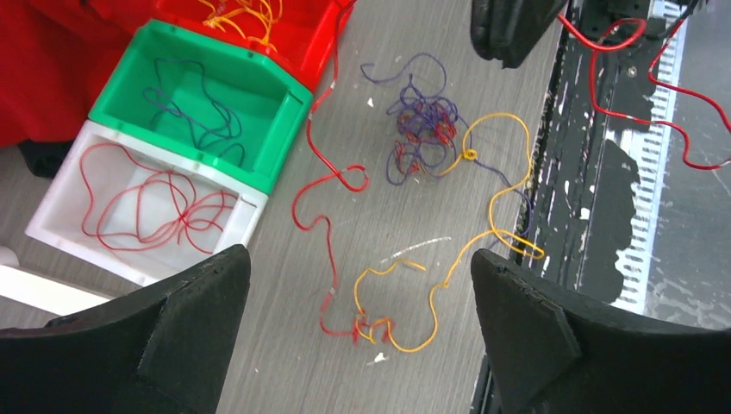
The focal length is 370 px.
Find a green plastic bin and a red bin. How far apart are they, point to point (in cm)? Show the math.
Green plastic bin: at (254, 90), depth ~ 43.1 cm
Red bin: at (293, 34), depth ~ 45.2 cm
Difference across the image ~ 8.5 cm
Depth difference = 45.2 - 43.1 = 2.1 cm
Straight-line distance = sqrt(difference across the image**2 + depth difference**2) = sqrt(8.5**2 + 2.1**2) = 8.8 cm
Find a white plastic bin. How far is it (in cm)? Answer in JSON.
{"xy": [115, 174], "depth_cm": 39.5}
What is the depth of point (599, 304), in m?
0.09
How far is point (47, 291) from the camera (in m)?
0.39
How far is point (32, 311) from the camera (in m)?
0.40
